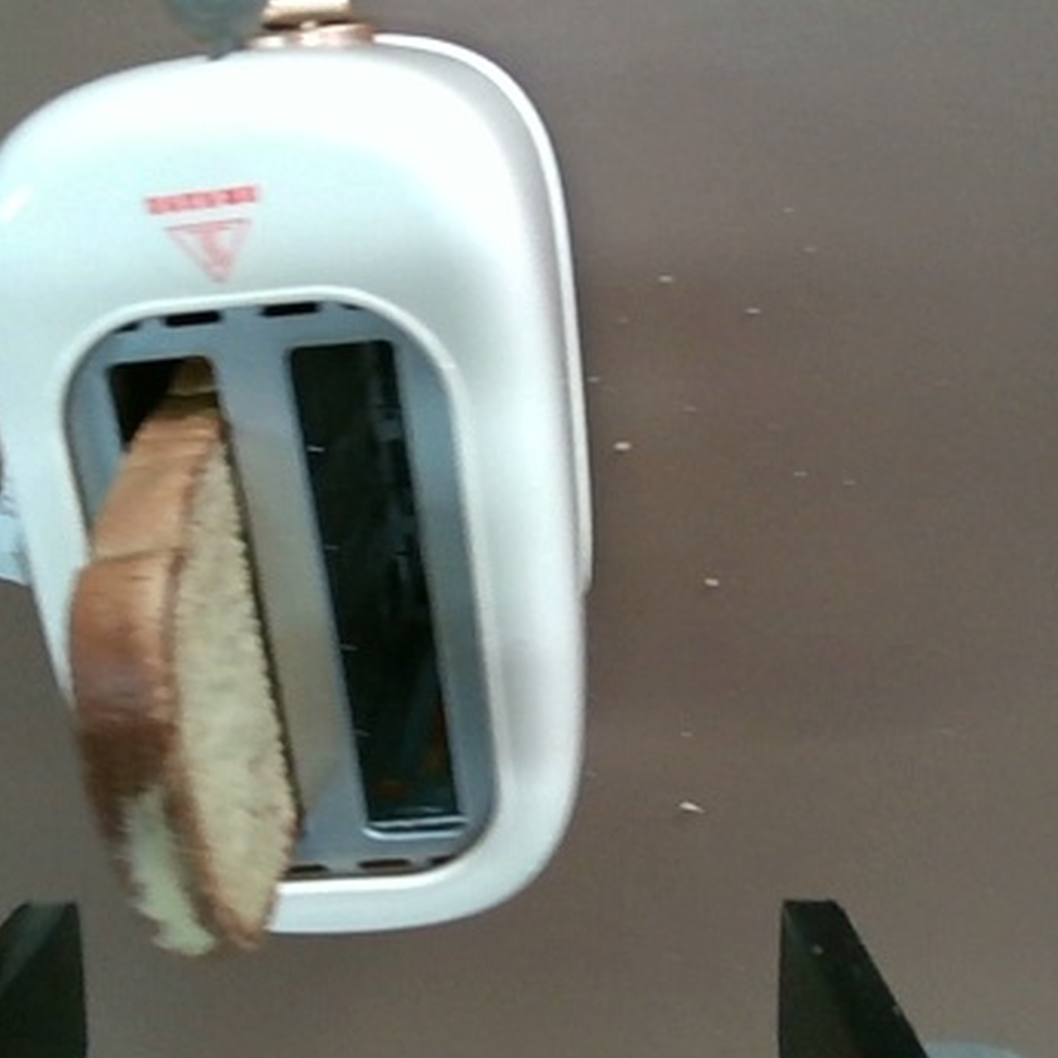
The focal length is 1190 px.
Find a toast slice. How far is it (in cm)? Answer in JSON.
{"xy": [182, 749], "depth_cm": 21.7}
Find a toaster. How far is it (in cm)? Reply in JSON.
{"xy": [311, 207], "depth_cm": 24.8}
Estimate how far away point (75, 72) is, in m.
0.397
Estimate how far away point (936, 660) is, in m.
0.459
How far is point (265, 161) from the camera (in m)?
0.245
